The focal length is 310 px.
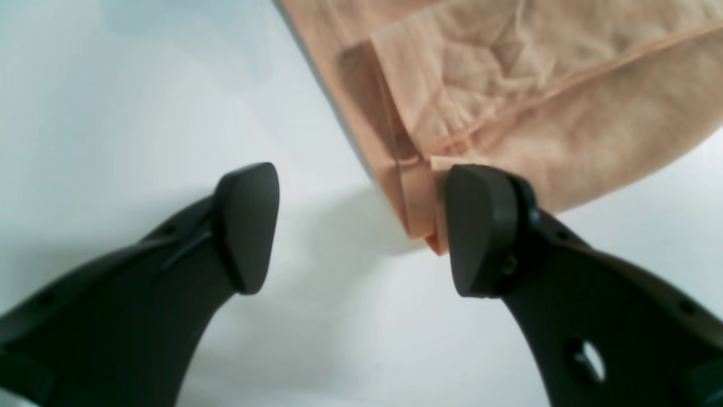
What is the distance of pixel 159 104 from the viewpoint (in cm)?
15.6

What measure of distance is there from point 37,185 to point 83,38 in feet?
0.29

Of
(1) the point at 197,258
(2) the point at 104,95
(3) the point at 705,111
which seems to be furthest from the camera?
(2) the point at 104,95

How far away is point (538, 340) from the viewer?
0.243 ft

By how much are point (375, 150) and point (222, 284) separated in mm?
83

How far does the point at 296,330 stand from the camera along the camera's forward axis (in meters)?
0.15

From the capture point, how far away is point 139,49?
0.511 ft

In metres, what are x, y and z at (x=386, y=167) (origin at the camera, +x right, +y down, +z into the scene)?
(0.008, -0.018, 0.136)

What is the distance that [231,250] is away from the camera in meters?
0.08

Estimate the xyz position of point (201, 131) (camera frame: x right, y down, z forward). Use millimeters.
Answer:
(-83, -38, 153)

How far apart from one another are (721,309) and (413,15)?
6.96 inches

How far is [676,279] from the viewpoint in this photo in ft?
0.41

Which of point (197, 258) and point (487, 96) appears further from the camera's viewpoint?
point (487, 96)

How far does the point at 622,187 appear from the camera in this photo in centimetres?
12.6

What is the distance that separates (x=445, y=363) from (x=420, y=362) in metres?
0.01

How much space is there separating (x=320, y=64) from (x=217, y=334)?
145 mm

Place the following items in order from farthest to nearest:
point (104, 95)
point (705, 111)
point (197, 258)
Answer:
point (104, 95), point (705, 111), point (197, 258)

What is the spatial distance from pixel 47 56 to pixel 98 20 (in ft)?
0.13

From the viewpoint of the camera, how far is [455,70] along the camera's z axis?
0.12 metres

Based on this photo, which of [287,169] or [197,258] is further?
[287,169]

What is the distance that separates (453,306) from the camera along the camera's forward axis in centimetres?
13.8

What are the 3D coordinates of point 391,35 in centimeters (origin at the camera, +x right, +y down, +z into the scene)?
(1.0, -7.0, 12.4)
